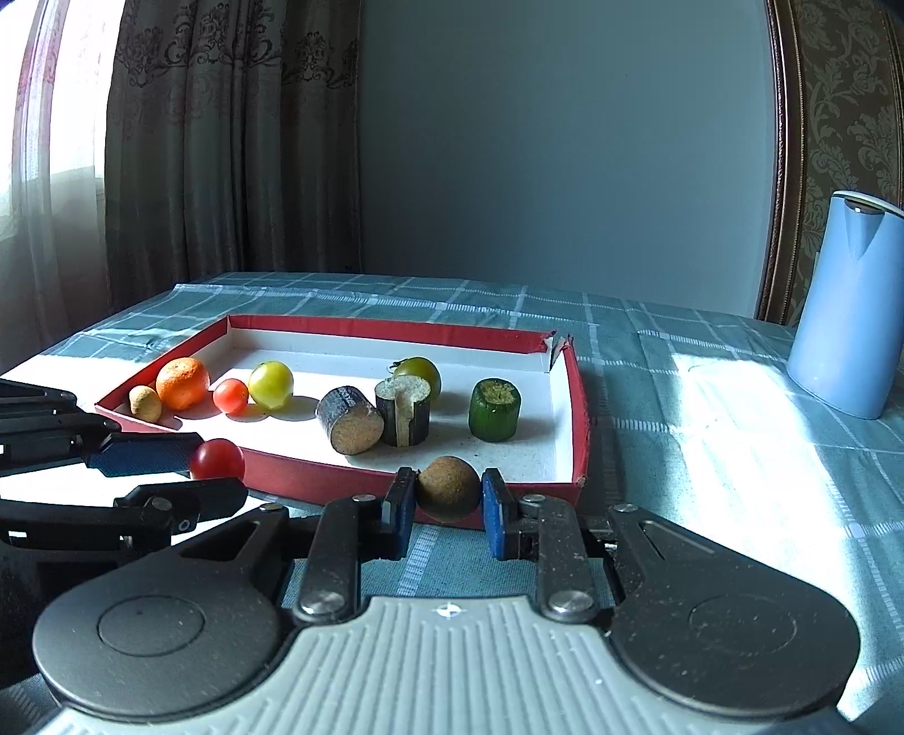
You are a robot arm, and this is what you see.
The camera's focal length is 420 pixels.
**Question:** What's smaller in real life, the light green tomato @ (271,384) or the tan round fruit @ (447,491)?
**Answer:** the tan round fruit

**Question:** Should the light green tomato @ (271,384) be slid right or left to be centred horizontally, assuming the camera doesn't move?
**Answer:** right

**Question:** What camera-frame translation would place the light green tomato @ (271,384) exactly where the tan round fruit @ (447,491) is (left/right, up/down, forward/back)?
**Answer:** 4.8 inches to the right; 1.3 inches down; 5.6 inches back

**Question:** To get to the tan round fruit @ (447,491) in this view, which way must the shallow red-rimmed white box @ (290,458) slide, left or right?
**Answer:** right

